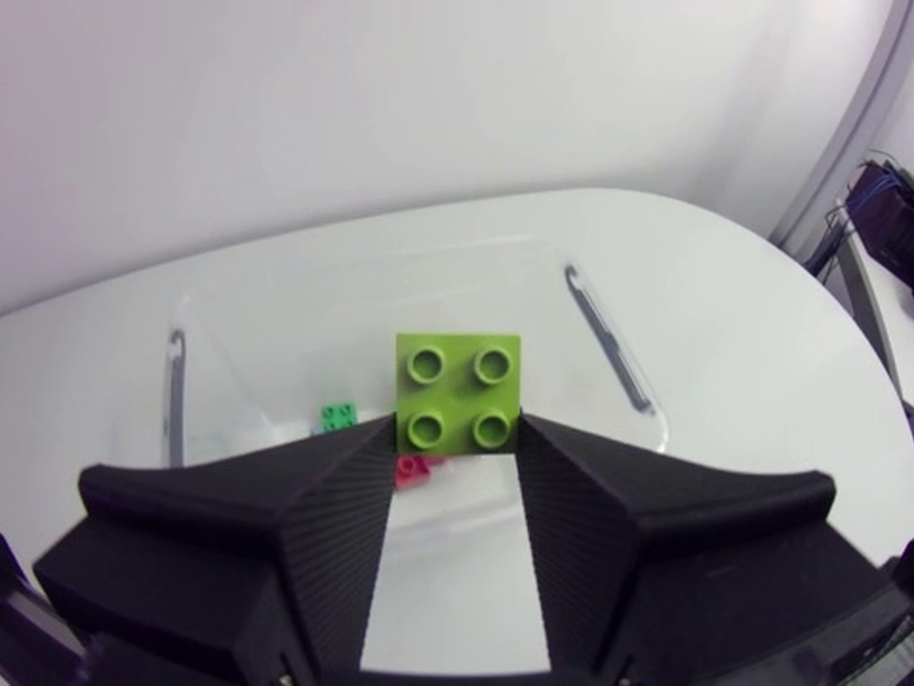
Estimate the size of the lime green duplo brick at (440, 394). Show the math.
Actual size ≈ 2.9 cm
Opposite edges: (397, 394), (518, 394)
Size in the image = 518 − 397 = 121 px
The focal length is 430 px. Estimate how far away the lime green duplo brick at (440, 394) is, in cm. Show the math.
Distance = focal length × actual size ÷ size in the image = 430 × 2.9 ÷ 121 = 10.3 cm
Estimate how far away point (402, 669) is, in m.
0.25
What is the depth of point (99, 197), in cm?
37.9
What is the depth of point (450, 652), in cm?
26.8
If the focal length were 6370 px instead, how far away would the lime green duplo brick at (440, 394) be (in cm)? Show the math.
Distance = focal length × actual size ÷ size in the image = 6370 × 2.9 ÷ 121 = 152.7 cm
